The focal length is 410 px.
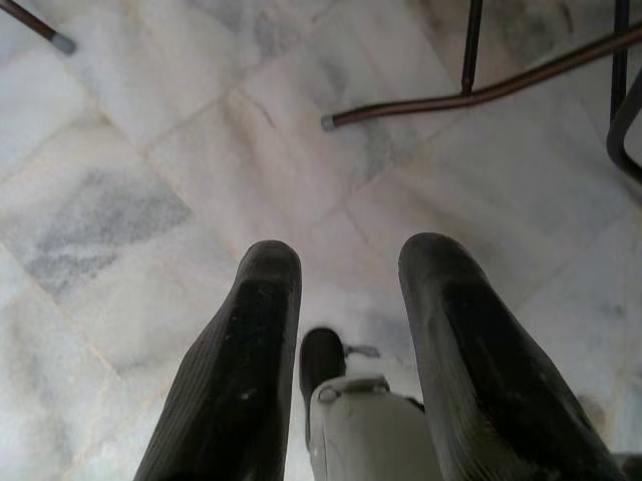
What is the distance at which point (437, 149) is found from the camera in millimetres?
715

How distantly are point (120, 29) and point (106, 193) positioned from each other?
0.965ft

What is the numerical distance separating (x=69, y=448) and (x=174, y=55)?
2.100 feet

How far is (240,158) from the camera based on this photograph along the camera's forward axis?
26.60 inches

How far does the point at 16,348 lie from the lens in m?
0.601

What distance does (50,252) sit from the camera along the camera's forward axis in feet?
2.054

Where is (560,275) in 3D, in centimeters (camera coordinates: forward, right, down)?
(69.9, 40.4, 6.0)

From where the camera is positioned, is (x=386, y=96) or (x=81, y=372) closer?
(x=81, y=372)

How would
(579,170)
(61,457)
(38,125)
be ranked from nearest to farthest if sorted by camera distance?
(61,457)
(38,125)
(579,170)

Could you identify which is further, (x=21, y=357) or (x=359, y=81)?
(x=359, y=81)

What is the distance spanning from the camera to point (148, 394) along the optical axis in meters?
0.604

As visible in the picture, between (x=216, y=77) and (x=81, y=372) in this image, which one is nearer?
(x=81, y=372)

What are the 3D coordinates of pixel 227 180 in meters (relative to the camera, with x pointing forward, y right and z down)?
(0.667, -0.161, -0.097)

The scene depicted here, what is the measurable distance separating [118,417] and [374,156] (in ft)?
1.872

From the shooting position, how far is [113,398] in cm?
60.0

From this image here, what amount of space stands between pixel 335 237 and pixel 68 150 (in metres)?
0.455

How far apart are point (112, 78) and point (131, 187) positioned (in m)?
0.196

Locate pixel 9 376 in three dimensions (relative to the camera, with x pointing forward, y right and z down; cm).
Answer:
(59.4, -46.5, 20.0)

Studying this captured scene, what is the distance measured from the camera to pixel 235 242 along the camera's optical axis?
65.1 cm

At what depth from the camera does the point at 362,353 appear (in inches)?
25.14

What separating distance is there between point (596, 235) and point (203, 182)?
69.5 centimetres

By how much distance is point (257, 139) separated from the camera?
684mm

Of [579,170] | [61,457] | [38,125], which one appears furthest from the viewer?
[579,170]
